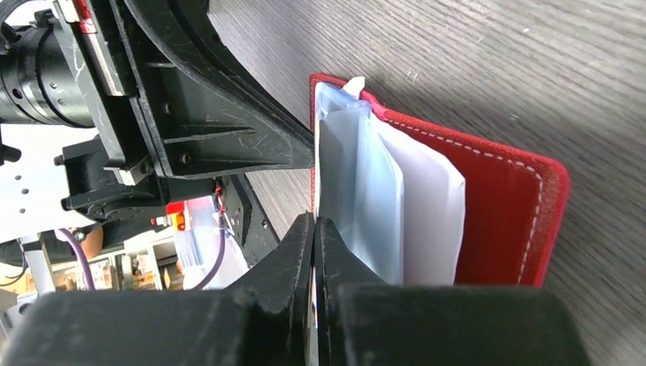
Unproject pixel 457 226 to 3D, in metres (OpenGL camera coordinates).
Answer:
(0.040, -0.013, -0.112)

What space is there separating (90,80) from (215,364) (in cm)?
17.8

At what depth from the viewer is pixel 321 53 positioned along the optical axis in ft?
0.646

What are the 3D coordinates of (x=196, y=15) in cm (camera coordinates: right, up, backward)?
(-6.5, 8.6, -19.1)

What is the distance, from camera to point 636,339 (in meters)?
0.092

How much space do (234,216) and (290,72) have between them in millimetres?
209

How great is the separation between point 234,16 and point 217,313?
32.0cm

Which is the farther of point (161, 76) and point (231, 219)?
point (231, 219)

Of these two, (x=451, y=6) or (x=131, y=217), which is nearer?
(x=451, y=6)

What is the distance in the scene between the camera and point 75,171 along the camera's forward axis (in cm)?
35.5

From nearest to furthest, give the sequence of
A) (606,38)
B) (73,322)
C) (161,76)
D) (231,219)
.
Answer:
(73,322) < (606,38) < (161,76) < (231,219)

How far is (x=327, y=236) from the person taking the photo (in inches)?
4.49

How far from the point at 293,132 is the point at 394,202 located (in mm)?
86

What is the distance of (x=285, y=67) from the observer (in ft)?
0.787

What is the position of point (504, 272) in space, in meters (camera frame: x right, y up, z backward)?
(0.058, -0.028, -0.119)

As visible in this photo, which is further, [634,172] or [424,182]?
[424,182]

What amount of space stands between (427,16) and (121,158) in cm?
15.6

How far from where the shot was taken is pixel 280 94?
10.00 inches

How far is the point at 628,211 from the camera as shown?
88 mm

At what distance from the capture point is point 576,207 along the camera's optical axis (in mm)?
98

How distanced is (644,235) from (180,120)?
0.190 metres

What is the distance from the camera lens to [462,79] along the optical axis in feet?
0.399

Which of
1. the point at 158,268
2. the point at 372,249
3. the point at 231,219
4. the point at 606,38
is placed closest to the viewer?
the point at 606,38
